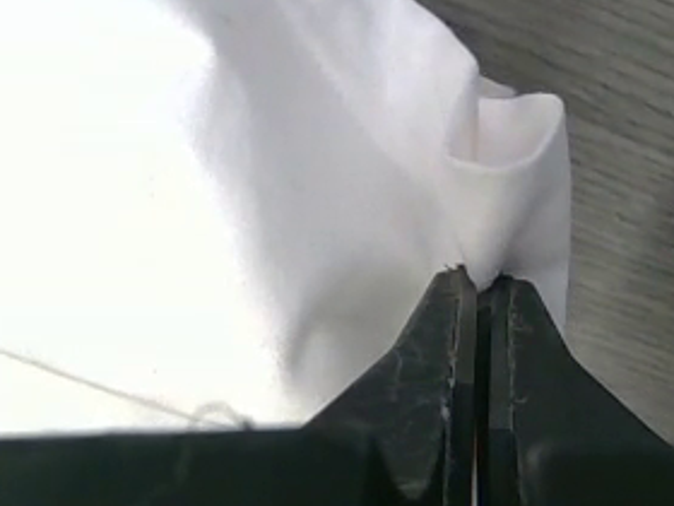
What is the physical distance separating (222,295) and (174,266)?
0.012m

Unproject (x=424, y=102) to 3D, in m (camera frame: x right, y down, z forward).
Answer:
(0.016, -0.028, 0.172)

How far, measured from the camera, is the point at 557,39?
0.628 ft

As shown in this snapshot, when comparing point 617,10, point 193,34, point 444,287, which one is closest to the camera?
point 444,287

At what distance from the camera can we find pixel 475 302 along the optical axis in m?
0.130

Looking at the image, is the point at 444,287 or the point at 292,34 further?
the point at 292,34

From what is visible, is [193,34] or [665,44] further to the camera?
[665,44]

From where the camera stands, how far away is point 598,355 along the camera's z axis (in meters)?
0.201

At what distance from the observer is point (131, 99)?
17.2cm

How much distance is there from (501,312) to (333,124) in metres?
0.063

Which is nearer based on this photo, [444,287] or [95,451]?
[95,451]

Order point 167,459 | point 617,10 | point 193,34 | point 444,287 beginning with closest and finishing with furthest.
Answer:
point 167,459 → point 444,287 → point 193,34 → point 617,10

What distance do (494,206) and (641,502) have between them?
4.49 inches

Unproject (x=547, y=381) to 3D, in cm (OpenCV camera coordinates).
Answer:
(2.2, 1.3, 9.8)

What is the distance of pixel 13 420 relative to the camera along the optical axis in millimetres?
208

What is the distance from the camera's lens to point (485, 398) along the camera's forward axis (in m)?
0.097

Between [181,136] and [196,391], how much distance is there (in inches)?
2.17

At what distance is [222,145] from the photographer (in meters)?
0.166

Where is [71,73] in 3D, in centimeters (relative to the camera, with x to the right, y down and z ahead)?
(-4.6, -3.2, 17.5)

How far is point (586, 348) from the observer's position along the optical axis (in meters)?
0.201

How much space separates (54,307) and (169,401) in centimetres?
2.9

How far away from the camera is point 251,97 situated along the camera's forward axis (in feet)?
0.552

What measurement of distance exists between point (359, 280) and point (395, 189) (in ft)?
0.059
